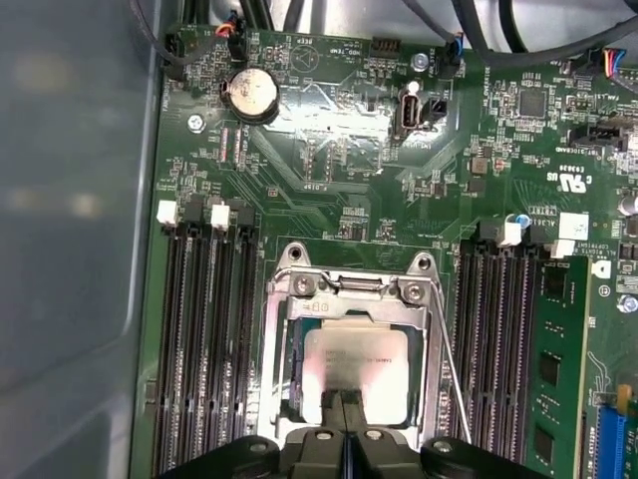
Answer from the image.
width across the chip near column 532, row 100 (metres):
0.012
